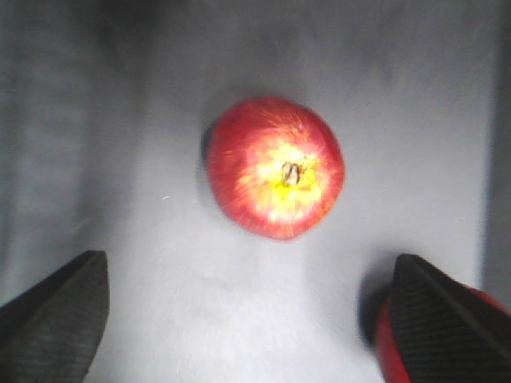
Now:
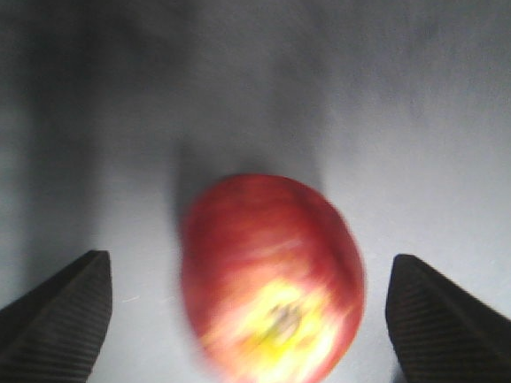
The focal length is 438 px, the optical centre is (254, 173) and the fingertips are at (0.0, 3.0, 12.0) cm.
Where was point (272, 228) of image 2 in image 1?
[282, 116]
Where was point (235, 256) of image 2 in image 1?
[257, 131]
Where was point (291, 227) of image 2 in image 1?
[295, 116]
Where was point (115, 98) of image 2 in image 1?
[165, 42]
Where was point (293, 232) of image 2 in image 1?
[296, 118]
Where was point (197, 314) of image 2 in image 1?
[227, 176]
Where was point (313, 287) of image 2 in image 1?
[310, 152]
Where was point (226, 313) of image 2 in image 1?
[250, 167]
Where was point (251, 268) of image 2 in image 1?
[268, 137]
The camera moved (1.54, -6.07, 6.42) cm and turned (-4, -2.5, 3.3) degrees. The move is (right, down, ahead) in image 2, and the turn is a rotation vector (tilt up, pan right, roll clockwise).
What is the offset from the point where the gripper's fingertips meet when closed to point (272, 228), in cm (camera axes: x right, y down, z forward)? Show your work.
Match in image 1: (282, 116)
Lens distortion: small
Without the rotation = (282, 116) rotated by (4, 2.5, -3.3) degrees = (297, 82)
Disparity in y = 82 - 228 = -146 px
Pixels from centre = 82 - 173 = -91 px
Depth = (focal length * move down - pixels from centre * move ahead) / disparity = (438 * (-6.07) - (-91) * 6.42) / (-146) = (-2658.66 - (-584.22)) / (-146) = -2074.44 / (-146) = 14.2 cm
Right of the camera = (x - centre x) * depth / focal length = (272 - 254) * 14.2 / 438 = 0.6 cm
Down from the camera = (y - centre y) * depth / focal length = (228 - 173) * 14.2 / 438 = 1.8 cm
Offset = (right, down, depth) - fingertips = (0.6, 1.8, 14.2) - (0.0, 3.0, 12.0) = (0.6, -1.2, 2.2) cm
If I closed now, would that point be between the fingertips? no
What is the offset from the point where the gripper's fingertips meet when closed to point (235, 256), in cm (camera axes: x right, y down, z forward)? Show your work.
Match in image 1: (257, 131)
Lens distortion: small
Without the rotation = (257, 131) rotated by (4, 2.5, -3.3) degrees = (273, 99)
Disparity in y = 99 - 256 = -157 px
Pixels from centre = 99 - 173 = -74 px
Depth = (focal length * move down - pixels from centre * move ahead) / disparity = (438 * (-6.07) - (-74) * 6.42) / (-157) = (-2658.66 - (-475.08)) / (-157) = -2183.58 / (-157) = 13.9 cm
Right of the camera = (x - centre x) * depth / focal length = (235 - 254) * 13.9 / 438 = -0.6 cm
Down from the camera = (y - centre y) * depth / focal length = (256 - 173) * 13.9 / 438 = 2.6 cm
Offset = (right, down, depth) - fingertips = (-0.6, 2.6, 13.9) - (0.0, 3.0, 12.0) = (-0.6, -0.4, 1.9) cm
If I closed now, would that point be between the fingertips? no
